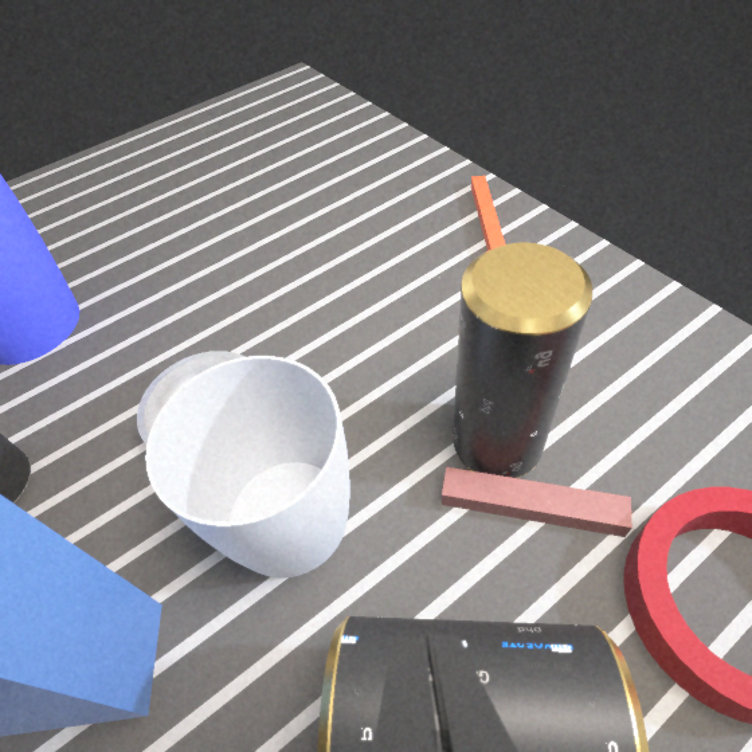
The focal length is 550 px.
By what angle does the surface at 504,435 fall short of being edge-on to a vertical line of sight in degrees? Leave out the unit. 0
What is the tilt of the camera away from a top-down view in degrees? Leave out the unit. 37
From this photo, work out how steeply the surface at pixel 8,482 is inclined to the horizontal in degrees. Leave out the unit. 90
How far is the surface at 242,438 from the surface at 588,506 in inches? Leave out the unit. 7.5
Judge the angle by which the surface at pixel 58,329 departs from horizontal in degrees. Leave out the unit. 83
